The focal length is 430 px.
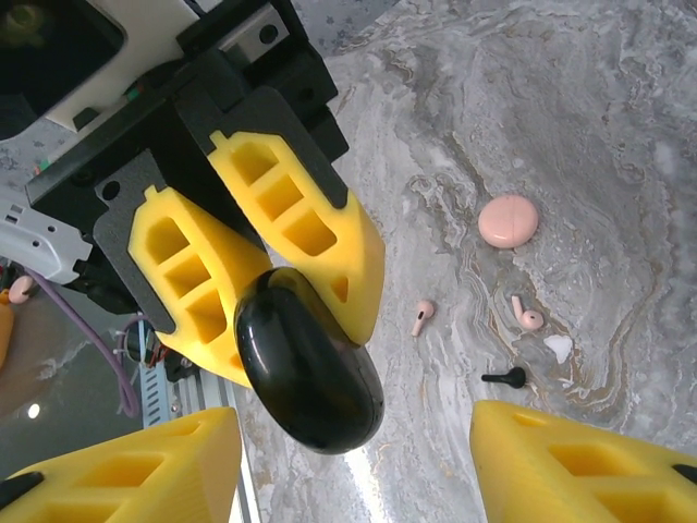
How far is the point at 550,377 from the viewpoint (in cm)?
31.5

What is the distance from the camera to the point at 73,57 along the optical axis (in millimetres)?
91

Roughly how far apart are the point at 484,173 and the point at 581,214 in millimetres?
100

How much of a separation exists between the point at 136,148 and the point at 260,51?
47 mm

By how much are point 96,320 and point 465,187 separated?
1.797 ft

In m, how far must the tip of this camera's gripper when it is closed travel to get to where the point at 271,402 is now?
0.019

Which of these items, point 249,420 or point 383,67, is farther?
point 383,67

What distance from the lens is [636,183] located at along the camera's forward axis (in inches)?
13.62

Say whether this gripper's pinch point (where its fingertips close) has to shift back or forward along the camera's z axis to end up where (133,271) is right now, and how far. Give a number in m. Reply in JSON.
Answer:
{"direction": "forward", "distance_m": 0.021}

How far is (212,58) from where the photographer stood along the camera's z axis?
0.114 meters

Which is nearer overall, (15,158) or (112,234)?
(112,234)

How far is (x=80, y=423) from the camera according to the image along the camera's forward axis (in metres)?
0.536

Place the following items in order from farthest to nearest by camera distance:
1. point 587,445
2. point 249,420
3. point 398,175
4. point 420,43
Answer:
point 420,43 → point 398,175 → point 249,420 → point 587,445

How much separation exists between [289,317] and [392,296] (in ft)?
1.050

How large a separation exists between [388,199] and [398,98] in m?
0.149

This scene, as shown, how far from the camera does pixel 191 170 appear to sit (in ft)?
0.445

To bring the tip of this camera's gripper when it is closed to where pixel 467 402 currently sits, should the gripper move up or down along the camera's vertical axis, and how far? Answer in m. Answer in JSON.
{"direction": "down", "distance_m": 0.075}

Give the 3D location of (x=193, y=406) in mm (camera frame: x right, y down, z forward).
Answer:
(-170, 158, 461)

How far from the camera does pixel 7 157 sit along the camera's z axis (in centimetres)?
62.3

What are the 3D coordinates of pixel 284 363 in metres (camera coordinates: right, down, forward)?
(-0.014, 0.021, 0.089)

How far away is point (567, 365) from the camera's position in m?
0.313

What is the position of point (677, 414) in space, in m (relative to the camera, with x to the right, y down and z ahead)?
(0.211, 0.098, 0.271)

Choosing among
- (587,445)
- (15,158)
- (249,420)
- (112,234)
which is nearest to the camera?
(587,445)

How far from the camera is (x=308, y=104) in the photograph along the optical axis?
14.7cm

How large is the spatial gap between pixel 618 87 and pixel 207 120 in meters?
0.419

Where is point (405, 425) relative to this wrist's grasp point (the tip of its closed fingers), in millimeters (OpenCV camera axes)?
(45, 99, 255)

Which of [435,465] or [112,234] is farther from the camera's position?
[435,465]
